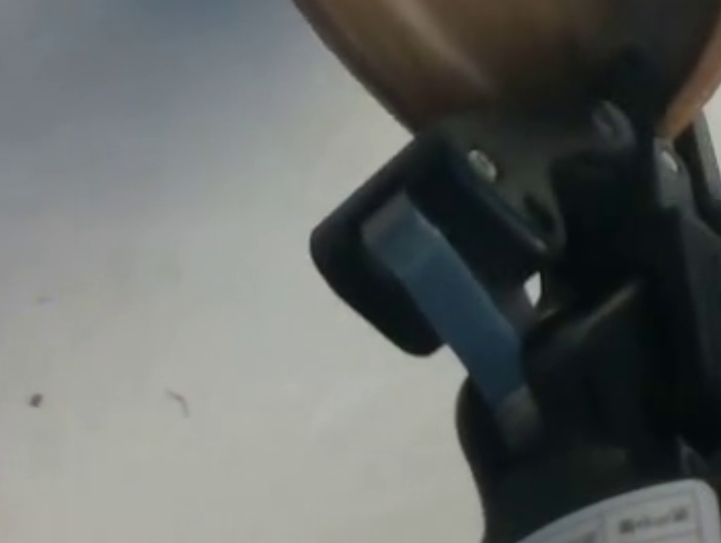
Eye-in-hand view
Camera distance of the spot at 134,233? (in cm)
33.2 centimeters.
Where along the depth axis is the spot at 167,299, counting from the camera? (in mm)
353 millimeters.
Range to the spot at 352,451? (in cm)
43.8 centimeters.
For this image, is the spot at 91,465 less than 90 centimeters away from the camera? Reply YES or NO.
YES.
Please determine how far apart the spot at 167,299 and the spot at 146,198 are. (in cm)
3.7 centimeters.
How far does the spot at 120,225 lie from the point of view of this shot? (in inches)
12.9 inches.
